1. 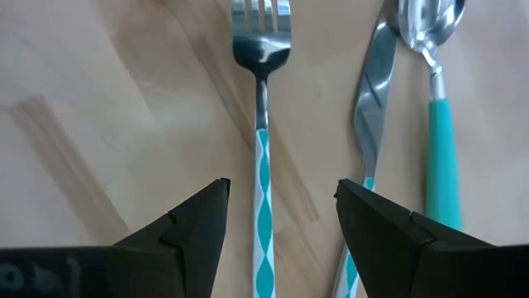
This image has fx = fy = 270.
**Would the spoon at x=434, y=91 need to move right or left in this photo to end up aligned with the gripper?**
Left

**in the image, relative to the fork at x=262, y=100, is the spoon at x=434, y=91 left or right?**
Right

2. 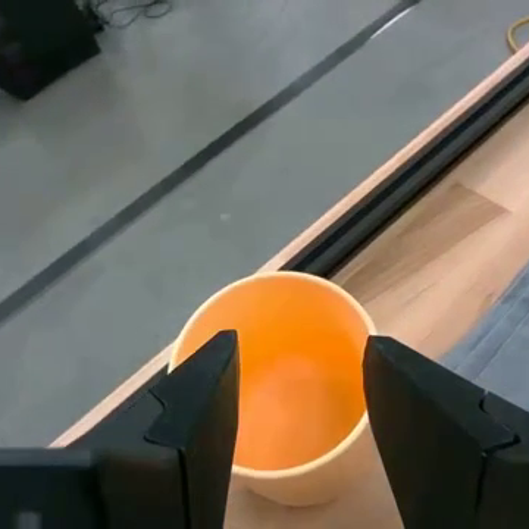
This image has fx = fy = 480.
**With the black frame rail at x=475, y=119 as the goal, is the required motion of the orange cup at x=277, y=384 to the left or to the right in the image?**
Right

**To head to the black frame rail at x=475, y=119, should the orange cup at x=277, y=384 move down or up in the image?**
Up

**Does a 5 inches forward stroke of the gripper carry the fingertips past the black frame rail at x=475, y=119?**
No

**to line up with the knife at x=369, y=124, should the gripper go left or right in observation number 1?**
Right

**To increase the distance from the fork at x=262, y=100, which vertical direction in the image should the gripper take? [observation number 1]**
Down

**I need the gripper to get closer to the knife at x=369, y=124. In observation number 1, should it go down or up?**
Up

